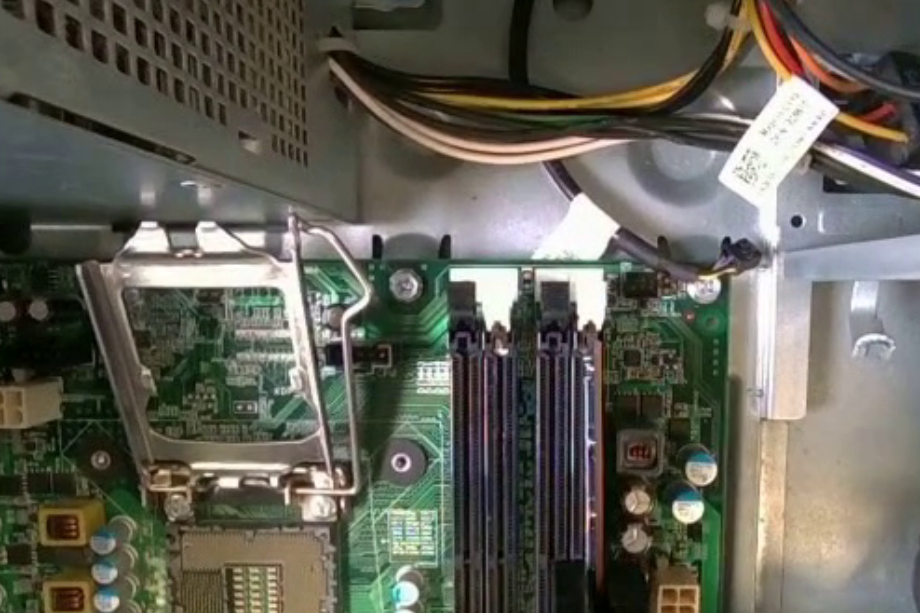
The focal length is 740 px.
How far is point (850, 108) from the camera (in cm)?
15.6
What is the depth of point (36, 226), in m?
0.180
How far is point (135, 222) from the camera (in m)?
0.171
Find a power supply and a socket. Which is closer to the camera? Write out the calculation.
Power supply: pixel (131, 21), depth ≈ 8.1 cm
Socket: pixel (250, 604), depth ≈ 18.5 cm
Comparison: 8.1 < 18.5
Closer: power supply
